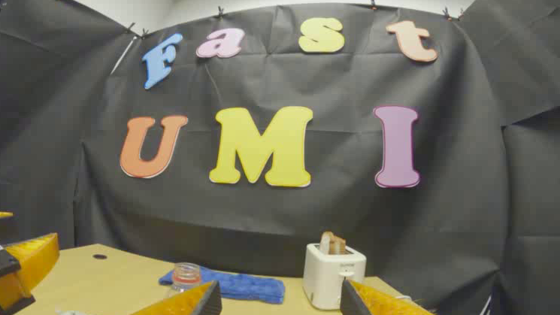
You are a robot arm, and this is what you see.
larger camera distance pixel (385,186) or pixel (343,101):
pixel (343,101)
range to pixel (298,281) (centimetres):
70.8
pixel (388,129) z-depth (centimetres):
74.3
camera distance difference pixel (125,164) vs pixel (298,312) (centimetres):
43.9
3D distance between pixel (298,281) and pixel (385,186) (centimetres):
45.7
pixel (388,129) / pixel (343,101) distance (centimetres):
19.8
pixel (467,58) observed depth (centimetres):
74.0
